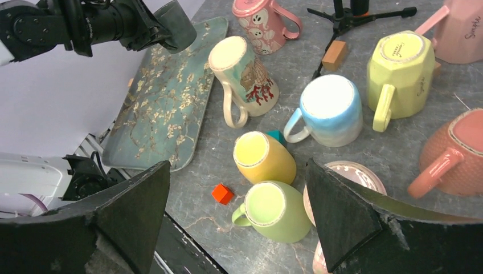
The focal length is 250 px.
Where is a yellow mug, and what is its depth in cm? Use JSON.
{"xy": [401, 62], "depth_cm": 29.6}
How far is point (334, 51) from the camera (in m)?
0.453
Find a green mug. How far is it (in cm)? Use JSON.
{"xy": [272, 209], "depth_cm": 30.1}
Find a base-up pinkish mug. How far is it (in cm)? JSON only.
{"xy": [257, 13], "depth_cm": 46.9}
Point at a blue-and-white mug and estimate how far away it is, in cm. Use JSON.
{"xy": [329, 111], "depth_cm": 33.6}
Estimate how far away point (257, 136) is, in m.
0.356
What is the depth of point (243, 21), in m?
0.491
